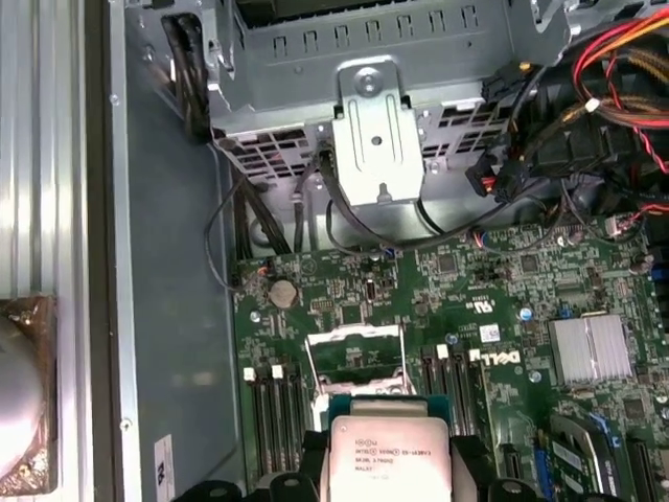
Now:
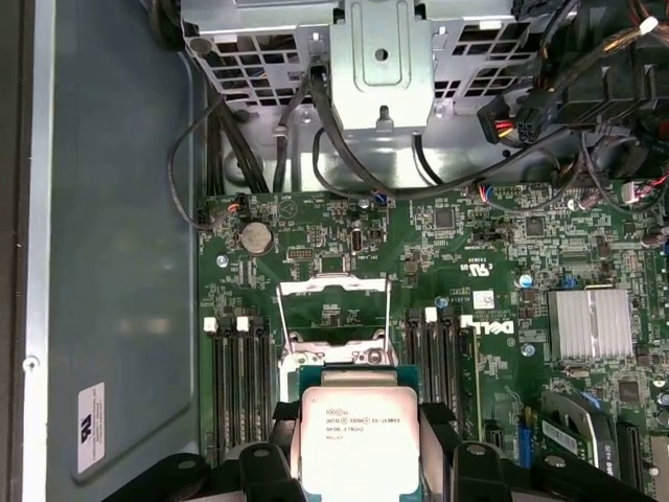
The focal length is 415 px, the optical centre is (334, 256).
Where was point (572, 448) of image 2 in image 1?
[577, 465]
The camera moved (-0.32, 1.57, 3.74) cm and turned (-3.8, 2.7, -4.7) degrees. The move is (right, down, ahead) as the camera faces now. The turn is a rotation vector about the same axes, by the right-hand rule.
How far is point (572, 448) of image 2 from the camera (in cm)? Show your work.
Match in image 1: (577, 465)
Lens distortion: small
Corrected for the turn = (577, 465) rotated by (3.8, -2.7, 4.7) degrees = (529, 444)
Shift in x = 529 - 572 = -43 px
Pixels from centre = 529 - 334 = 195 px
Depth = (focal length · move right - pixels from centre · move ahead) / shift = (415 · (-0.32) - 195 · 3.74) / (-43) = (-132.8 - 729.3) / (-43) = -862.1 / (-43) = 20.0 cm
